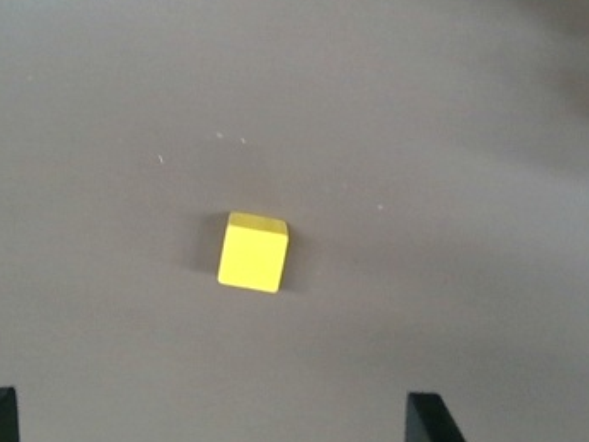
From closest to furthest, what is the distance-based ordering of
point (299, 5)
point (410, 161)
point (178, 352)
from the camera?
point (299, 5), point (410, 161), point (178, 352)

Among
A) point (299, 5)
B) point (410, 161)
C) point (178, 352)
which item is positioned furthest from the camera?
point (178, 352)

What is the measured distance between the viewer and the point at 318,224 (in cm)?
57.9

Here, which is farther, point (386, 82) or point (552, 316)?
point (552, 316)

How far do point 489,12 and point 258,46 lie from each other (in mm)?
192

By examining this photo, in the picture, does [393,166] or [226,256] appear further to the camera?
[393,166]

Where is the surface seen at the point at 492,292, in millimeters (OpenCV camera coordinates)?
(175, 62, 601)

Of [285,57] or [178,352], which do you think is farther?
[178,352]

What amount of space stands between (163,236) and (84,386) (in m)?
0.16

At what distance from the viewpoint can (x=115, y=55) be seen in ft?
1.76

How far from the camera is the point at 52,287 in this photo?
23.05 inches

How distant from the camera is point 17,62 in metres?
0.53

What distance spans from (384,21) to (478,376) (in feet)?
1.08

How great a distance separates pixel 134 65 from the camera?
0.54 m

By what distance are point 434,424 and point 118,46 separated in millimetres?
472

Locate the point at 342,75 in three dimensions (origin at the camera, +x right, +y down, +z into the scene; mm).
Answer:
(39, -122, 547)

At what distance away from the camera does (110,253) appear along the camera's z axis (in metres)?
0.58

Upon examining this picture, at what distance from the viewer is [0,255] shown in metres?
0.58

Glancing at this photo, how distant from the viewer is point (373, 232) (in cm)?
58.3

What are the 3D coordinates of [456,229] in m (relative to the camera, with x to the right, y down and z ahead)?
(0.140, 0.006, 0.585)

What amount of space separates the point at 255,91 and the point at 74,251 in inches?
8.39

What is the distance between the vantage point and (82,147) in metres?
0.55

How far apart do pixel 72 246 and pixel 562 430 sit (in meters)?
0.48
